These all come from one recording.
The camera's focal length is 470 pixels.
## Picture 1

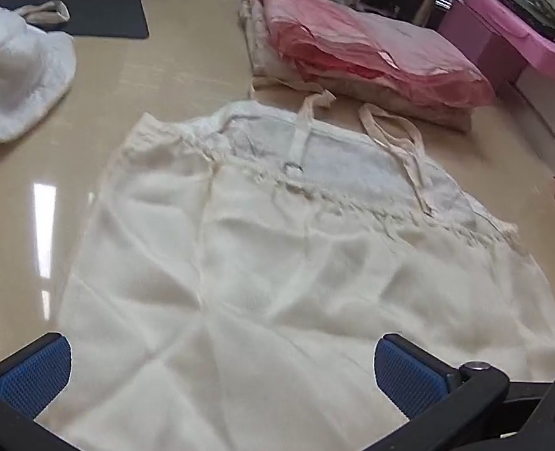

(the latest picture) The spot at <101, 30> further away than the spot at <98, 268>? yep
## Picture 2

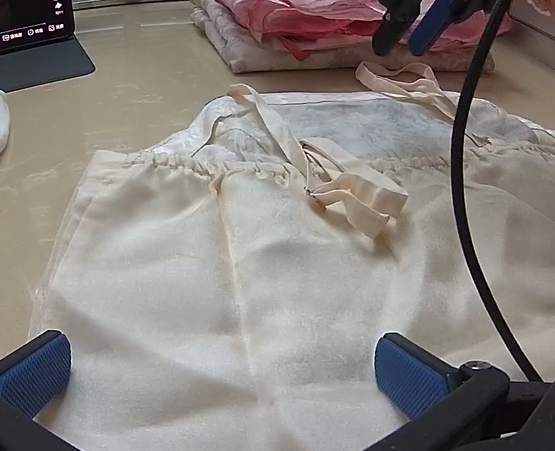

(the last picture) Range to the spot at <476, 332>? It's roughly 171 mm from the lens.
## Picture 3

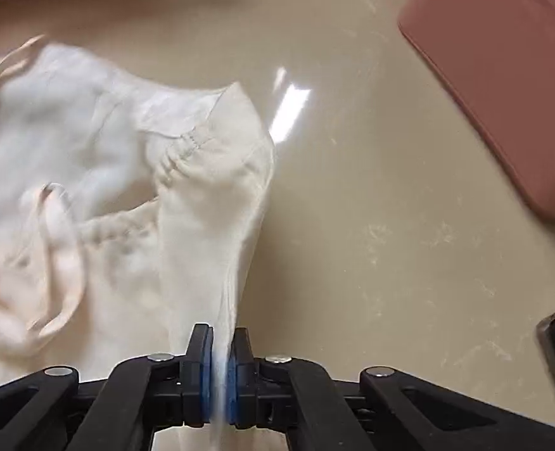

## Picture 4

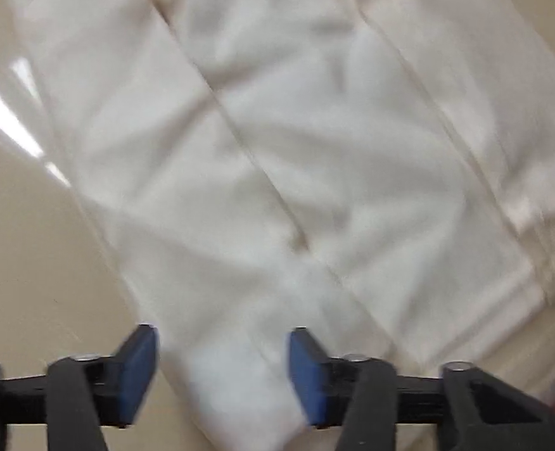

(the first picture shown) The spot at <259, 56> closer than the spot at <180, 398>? nope
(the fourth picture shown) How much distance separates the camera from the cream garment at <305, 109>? Around 214 mm.
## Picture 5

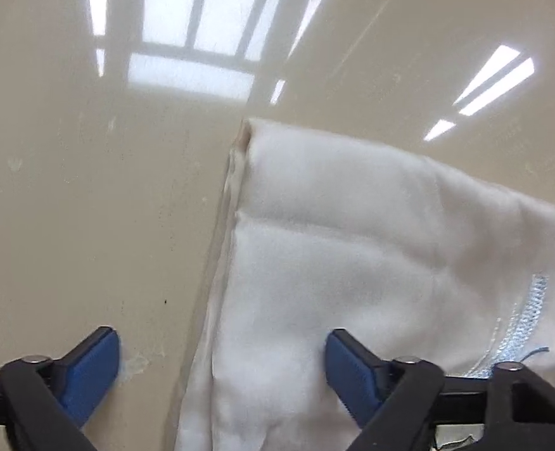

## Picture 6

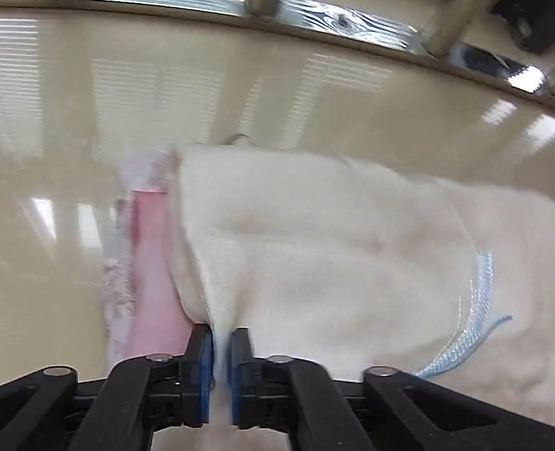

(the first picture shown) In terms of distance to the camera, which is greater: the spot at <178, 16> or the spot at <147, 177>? The spot at <178, 16> sits farther back.
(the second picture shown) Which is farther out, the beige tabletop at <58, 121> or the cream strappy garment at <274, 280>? I'd go with the beige tabletop.
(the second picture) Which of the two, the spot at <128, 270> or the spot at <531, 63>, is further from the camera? The spot at <531, 63> is deeper.
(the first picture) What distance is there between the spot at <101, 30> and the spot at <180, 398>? I'd say 378 mm.
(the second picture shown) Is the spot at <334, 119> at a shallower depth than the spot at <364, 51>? yep
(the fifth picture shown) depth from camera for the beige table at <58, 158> The camera is 160 mm from the beige table at <58, 158>.
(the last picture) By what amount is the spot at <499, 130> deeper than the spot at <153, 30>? Something like 65 mm.
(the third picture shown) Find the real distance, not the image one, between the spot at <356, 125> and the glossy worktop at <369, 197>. 39 mm or so.
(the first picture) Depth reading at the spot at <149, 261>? It's about 259 mm away.
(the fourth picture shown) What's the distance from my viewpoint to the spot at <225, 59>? It's 221 mm away.
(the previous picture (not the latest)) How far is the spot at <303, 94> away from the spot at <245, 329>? 101 mm or so.
